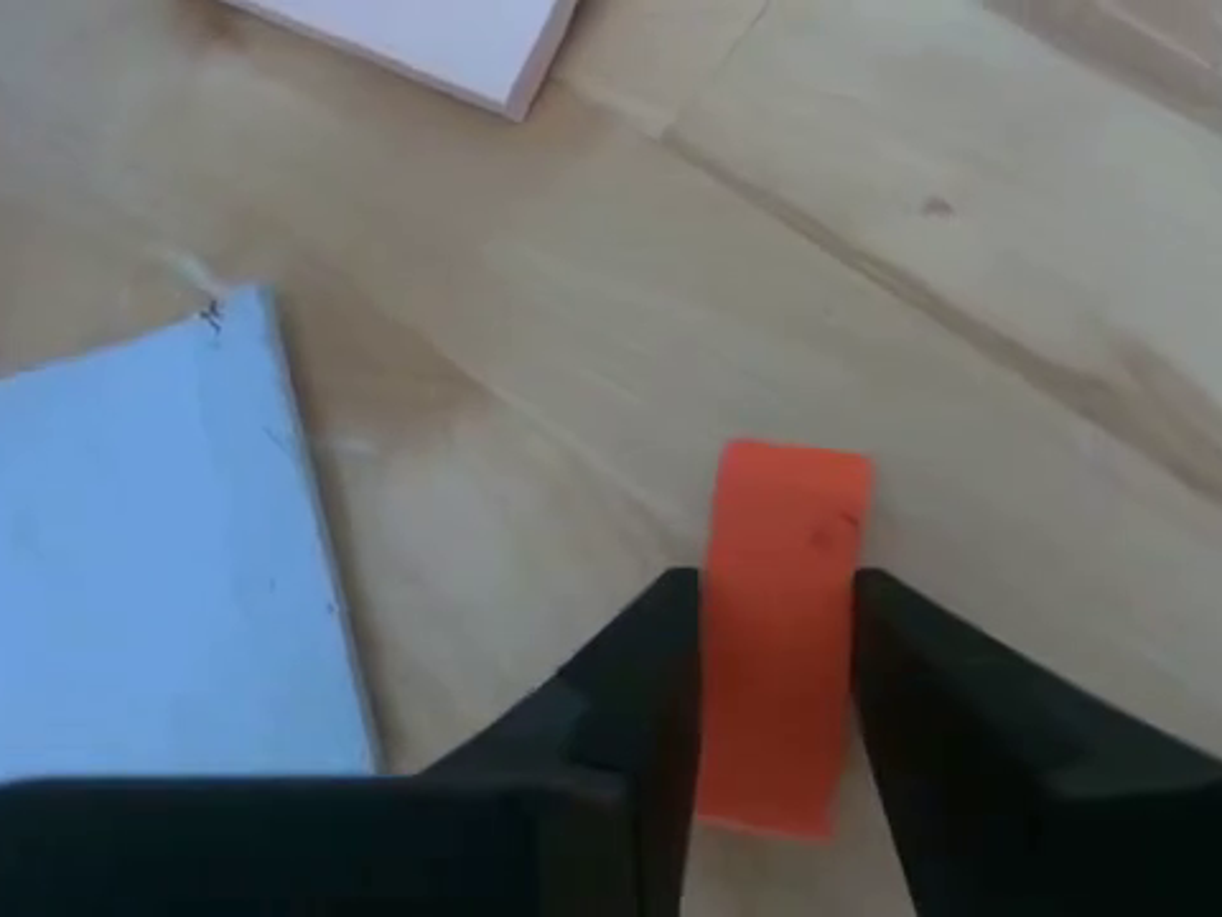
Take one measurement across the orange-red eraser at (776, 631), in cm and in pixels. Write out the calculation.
Actual span ≈ 4.7 cm
Edge pixels: (756, 832), (796, 447)
Apparent span = √((796 - 756)² + (832 - 447)²) = 387 px
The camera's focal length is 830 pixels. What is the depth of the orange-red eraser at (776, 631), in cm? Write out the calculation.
Depth = focal length · actual span / apparent span = 830 · 4.7 / 387 = 10.1 cm
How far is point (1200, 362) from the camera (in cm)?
10.5
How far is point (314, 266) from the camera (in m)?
0.123
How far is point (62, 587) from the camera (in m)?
0.112
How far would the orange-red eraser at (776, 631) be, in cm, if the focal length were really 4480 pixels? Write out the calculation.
Depth = focal length · actual span / apparent span = 4480 · 4.7 / 387 = 54.4 cm
